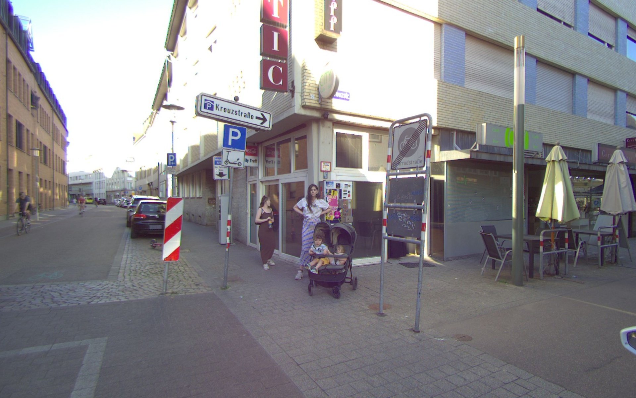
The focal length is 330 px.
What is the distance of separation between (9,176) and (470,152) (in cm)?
3106

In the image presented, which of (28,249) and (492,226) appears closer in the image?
(492,226)

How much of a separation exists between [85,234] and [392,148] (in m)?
13.1

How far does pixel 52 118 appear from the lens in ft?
140

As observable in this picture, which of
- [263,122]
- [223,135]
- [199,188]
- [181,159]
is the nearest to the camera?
[223,135]

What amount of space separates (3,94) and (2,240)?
17.8m

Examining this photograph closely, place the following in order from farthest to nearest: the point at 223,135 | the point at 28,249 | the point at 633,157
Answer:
1. the point at 633,157
2. the point at 28,249
3. the point at 223,135

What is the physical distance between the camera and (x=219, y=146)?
578 cm

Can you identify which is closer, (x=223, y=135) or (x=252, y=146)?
(x=223, y=135)

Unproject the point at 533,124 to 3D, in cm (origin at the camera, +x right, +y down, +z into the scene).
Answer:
(666, -230, 1021)

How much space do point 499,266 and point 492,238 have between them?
68 cm

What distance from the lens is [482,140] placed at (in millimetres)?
7920

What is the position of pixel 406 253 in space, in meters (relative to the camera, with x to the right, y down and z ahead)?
(2.33, 1.34, 8.82)

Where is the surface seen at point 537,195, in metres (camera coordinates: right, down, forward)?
(4.55, -0.12, 6.83)

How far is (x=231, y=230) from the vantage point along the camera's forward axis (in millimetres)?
11972

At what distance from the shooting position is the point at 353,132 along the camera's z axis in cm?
748

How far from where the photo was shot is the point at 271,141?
9.29 metres

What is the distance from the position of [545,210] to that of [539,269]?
4.15 ft

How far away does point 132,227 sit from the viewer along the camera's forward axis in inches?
491

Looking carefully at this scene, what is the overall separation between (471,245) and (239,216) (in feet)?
23.6

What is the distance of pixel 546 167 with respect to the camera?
22.2ft

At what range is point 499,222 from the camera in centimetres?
955

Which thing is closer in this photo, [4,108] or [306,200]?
[306,200]
